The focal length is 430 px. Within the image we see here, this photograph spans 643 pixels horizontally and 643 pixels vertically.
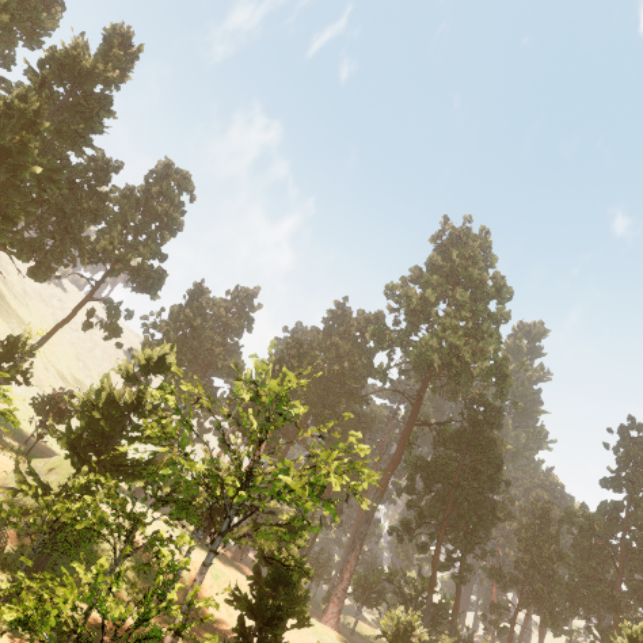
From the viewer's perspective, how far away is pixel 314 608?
53.3 metres

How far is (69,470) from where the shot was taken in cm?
2928

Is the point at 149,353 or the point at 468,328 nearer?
the point at 149,353

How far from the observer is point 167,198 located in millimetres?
45488

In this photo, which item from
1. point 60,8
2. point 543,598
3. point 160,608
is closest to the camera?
point 160,608

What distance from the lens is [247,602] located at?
20.3 meters

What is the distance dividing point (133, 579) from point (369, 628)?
43.2 meters

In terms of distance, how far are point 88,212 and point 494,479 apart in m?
47.7

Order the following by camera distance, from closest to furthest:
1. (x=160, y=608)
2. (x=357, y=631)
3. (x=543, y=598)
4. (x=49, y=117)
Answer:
(x=160, y=608) < (x=49, y=117) < (x=543, y=598) < (x=357, y=631)

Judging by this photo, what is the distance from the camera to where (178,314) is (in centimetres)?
5117

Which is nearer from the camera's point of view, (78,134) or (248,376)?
(248,376)

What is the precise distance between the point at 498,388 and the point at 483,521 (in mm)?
14750

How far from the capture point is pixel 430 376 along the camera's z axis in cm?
5490

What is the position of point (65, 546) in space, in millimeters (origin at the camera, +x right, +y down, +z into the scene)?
(-10277, 9027, 17218)

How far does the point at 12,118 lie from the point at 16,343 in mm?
16598

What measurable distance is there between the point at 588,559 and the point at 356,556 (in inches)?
1347

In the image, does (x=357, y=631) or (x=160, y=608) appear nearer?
(x=160, y=608)

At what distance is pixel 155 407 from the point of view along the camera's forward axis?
2857 centimetres

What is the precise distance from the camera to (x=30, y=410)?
4954 centimetres

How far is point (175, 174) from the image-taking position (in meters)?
48.2

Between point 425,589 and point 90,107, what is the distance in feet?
186

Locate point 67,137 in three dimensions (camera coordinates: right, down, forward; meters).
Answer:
(-20.52, -14.80, 34.89)

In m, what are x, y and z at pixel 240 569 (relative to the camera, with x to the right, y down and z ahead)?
(-8.76, 26.86, 46.69)
